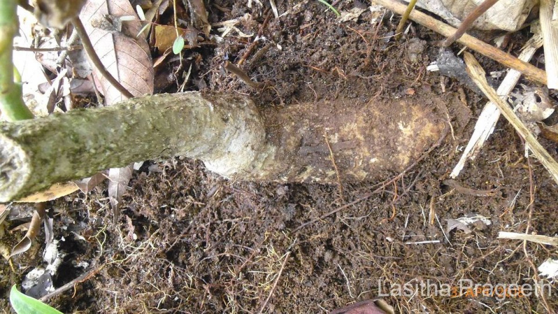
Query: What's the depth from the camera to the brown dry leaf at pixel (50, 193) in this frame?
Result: 39.7 centimetres.
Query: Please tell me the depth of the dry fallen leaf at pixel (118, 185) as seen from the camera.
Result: 40.1 centimetres.
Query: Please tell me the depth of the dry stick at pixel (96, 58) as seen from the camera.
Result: 30.2 centimetres.
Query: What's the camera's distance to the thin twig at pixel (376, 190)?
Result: 37.2 centimetres.
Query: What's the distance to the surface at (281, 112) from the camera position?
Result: 36.5 centimetres.
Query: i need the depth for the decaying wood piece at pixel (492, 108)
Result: 34.8 centimetres.
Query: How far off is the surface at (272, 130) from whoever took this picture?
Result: 36.0 centimetres.
